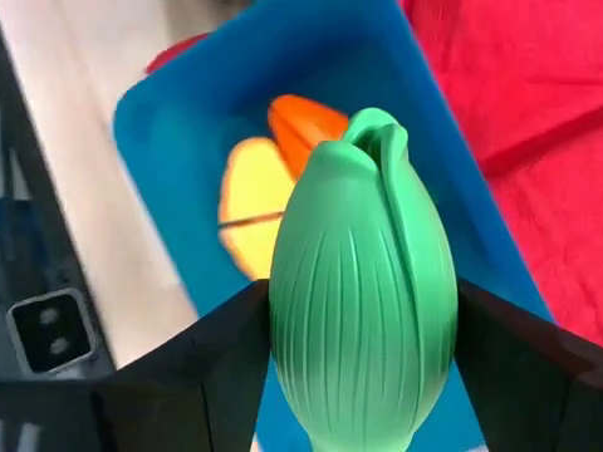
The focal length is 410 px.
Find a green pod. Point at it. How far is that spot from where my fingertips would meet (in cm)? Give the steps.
Where the fingertips would meet: at (365, 296), depth ≈ 10.9 cm
Green pod: at (363, 288), depth ≈ 7.8 cm
Forward = object depth - fingertip depth = 7.8 - 10.9 = -3.1 cm
Right of the fingertips ≈ -0.3 cm
Down from the fingertips ≈ -0.7 cm
Distance = sqrt(forward^2 + right^2 + down^2) = sqrt((-3.1)^2 + (-0.3)^2 + (-0.7)^2) = 3.2 cm
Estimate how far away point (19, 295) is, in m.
0.227
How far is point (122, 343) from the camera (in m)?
0.261
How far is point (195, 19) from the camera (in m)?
0.231
